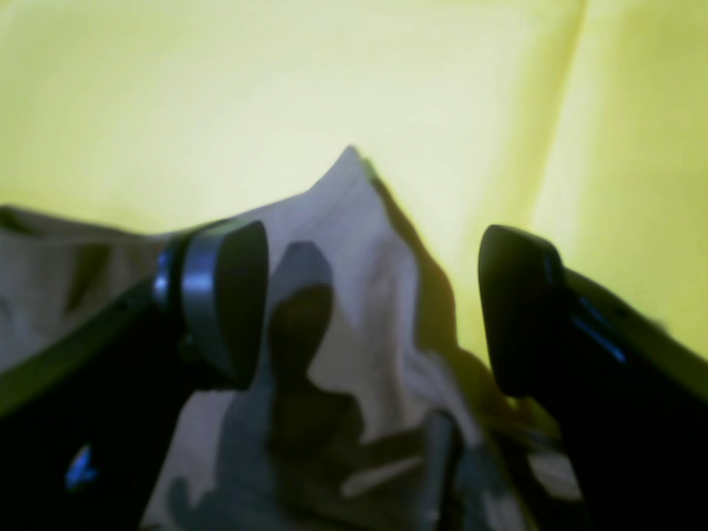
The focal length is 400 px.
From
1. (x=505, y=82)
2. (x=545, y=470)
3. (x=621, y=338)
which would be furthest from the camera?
(x=505, y=82)

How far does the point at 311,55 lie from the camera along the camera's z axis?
0.520ft

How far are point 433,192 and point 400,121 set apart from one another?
30mm

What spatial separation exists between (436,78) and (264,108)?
6.7 centimetres

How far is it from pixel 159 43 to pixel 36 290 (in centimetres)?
11.0

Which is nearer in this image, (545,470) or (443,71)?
(545,470)

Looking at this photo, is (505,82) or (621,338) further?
(505,82)

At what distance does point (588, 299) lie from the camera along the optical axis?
2.95 inches

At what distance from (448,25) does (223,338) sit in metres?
0.138

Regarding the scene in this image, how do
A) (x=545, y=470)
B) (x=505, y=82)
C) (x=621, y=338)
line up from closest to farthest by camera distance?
(x=621, y=338) → (x=545, y=470) → (x=505, y=82)

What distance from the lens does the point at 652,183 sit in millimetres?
129

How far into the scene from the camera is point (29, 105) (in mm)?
182

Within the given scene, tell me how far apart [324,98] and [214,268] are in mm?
101

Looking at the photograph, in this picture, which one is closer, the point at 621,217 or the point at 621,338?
the point at 621,338

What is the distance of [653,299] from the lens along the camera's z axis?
0.412 ft

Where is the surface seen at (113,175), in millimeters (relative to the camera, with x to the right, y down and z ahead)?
(-99, -37, 170)

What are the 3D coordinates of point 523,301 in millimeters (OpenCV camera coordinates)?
(37, 8, 86)

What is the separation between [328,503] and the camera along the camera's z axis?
0.116 meters

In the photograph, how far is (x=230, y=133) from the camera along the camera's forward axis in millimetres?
162

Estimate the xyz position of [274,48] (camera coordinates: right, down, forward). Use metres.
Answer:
(-0.031, -0.087, 0.162)

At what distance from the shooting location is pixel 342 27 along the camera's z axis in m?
0.157

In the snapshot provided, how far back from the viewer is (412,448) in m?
0.113

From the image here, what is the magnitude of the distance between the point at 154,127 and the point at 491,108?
0.438 ft
